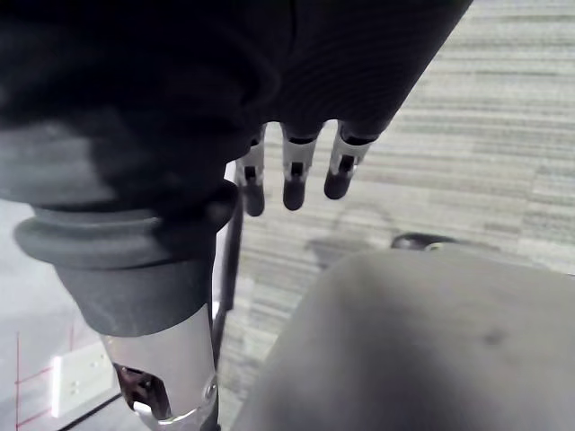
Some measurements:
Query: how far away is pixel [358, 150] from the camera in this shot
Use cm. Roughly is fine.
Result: 14
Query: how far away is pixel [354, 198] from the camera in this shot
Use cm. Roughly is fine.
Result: 56
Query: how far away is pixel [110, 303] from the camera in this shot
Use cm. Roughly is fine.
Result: 6
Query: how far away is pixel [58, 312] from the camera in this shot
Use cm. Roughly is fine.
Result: 33
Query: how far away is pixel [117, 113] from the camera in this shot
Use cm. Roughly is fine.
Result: 5
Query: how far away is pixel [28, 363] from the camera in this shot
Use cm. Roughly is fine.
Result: 31
